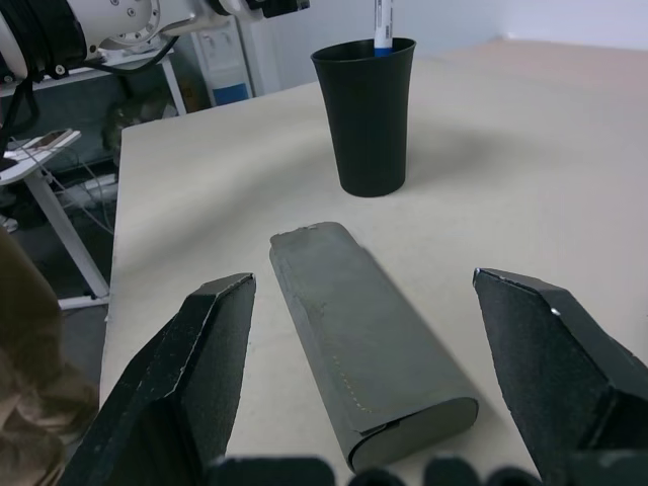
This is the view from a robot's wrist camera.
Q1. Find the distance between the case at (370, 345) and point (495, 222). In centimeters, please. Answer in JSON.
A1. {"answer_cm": 15.5}

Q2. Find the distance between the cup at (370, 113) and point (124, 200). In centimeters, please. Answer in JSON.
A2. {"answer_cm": 25.4}

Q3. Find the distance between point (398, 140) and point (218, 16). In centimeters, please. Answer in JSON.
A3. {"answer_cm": 17.3}

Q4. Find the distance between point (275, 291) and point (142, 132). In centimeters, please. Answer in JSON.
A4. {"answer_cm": 45.6}

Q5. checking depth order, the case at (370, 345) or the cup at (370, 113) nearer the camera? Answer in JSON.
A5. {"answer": "case"}

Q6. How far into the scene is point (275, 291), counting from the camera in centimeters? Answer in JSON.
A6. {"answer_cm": 25.3}

